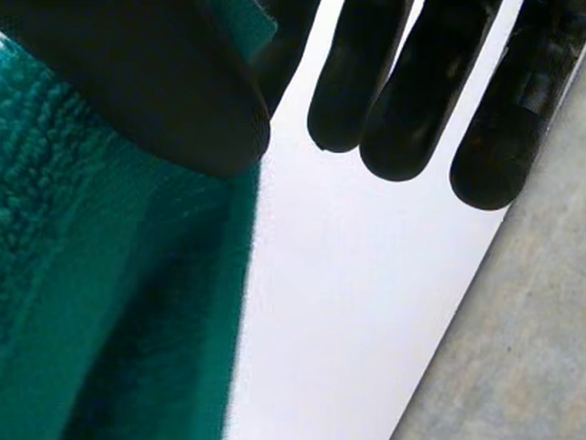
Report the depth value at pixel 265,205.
It's roughly 0.783 meters from the lens.

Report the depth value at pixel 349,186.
It's roughly 0.838 meters from the lens.

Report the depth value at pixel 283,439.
It's roughly 0.861 meters from the lens.

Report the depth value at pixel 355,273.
It's roughly 0.871 meters from the lens.

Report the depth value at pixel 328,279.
It's roughly 0.849 meters from the lens.

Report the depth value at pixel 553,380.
It's roughly 0.789 meters from the lens.

